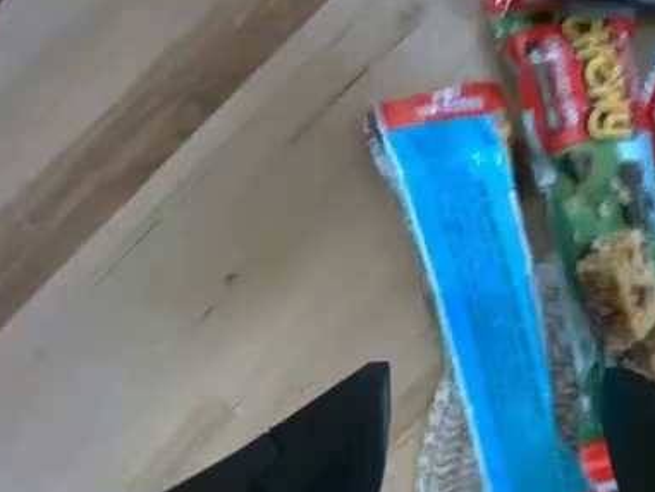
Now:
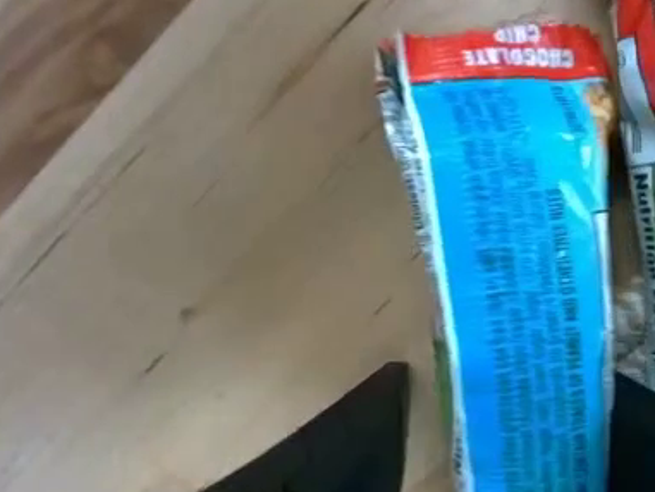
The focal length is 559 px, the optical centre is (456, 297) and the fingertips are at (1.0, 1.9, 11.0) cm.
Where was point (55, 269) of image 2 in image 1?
[149, 245]
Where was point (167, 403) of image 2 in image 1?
[216, 342]
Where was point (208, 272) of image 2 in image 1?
[247, 250]
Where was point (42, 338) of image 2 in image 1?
[134, 293]
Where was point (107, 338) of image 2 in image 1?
[177, 294]
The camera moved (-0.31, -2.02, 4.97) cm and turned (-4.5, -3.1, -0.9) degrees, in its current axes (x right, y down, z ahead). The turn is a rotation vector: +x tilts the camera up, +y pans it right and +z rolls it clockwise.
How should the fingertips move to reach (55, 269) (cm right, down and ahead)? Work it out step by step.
Match in image 1: (149, 245)
Lens distortion: small
Corrected for the turn = (149, 245) rotated by (4.5, 3.1, 0.9) degrees = (185, 198)
Shift in x = 185 - 55 = 130 px
Pixels from centre = 185 - 456 = -271 px
Depth = (focal length · move right - pixels from centre · move ahead) / shift = (559 · (-0.31) - (-271) · 4.97) / 130 = (-173.29 - (-1346.87)) / 130 = 1173.58 / 130 = 9.0 cm
Right of the camera = (x - centre x) · depth / focal length = (55 - 456) · 9.0 / 559 = -6.5 cm
Down from the camera = (y - centre y) · depth / focal length = (269 - 297) · 9.0 / 559 = -0.5 cm
From the fingertips = (right, down, depth) - fingertips = (-6.5, -0.5, 9.0) - (1.0, 1.9, 11.0) = (-7.5, -2.4, -2.0) cm
Is that point where the fingertips would close? no
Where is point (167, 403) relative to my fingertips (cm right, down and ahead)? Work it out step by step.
Match in image 1: (216, 342)
Lens distortion: small
Corrected for the turn = (216, 342) rotated by (4.5, 3.1, 0.9) degrees = (251, 294)
Shift in y = 294 - 403 = -109 px
Pixels from centre = 294 - 297 = -3 px
Depth = (focal length · move down - pixels from centre · move ahead) / shift = (559 · (-2.02) - (-3) · 4.97) / (-109) = (-1129.18 - (-14.91)) / (-109) = -1114.27 / (-109) = 10.2 cm
Right of the camera = (x - centre x) · depth / focal length = (167 - 456) · 10.2 / 559 = -5.3 cm
Down from the camera = (y - centre y) · depth / focal length = (403 - 297) · 10.2 / 559 = 1.9 cm
From the fingertips = (right, down, depth) - fingertips = (-5.3, 1.9, 10.2) - (1.0, 1.9, 11.0) = (-6.3, 0.0, -0.8) cm
Is that point where the fingertips would close? no
